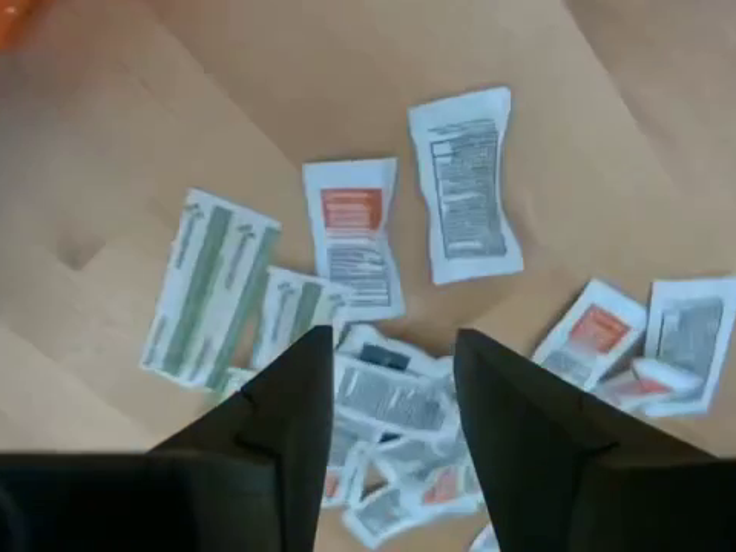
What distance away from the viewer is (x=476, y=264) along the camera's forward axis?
17.9 centimetres

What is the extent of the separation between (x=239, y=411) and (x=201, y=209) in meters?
0.119

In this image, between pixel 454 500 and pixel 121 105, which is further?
pixel 454 500

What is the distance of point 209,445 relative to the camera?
6.0cm

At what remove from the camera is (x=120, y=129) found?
0.529 feet

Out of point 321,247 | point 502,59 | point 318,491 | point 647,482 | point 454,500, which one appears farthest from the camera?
point 454,500

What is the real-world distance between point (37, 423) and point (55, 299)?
72 millimetres

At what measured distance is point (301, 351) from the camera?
93 mm

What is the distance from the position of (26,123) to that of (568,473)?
0.187 metres

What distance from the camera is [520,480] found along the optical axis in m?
0.084

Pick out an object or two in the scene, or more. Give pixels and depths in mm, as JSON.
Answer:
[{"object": "packets", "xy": [354, 232], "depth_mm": 175}]

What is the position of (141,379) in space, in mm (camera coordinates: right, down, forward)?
(-97, 44, 208)

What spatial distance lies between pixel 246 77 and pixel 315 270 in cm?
6.9

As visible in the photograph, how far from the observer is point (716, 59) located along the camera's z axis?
0.147m

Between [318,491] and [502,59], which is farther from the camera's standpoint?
[502,59]

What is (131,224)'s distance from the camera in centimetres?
17.6

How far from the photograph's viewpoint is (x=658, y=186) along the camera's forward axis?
16.4 cm

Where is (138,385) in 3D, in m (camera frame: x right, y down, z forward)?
(-0.099, 0.047, 0.210)
